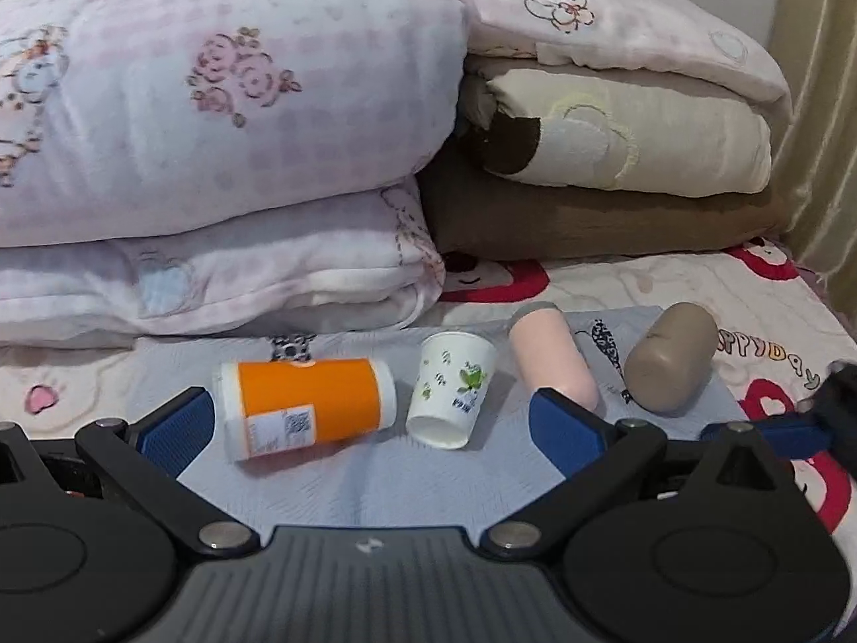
To fit around the white paper cup at (457,362), the fingers should spread 56 mm.
The real-world length of the white paper cup at (457,362) comes to approximately 100 mm.
The estimated distance from the white paper cup at (457,362) to the pink cup at (549,359) is 87 mm.
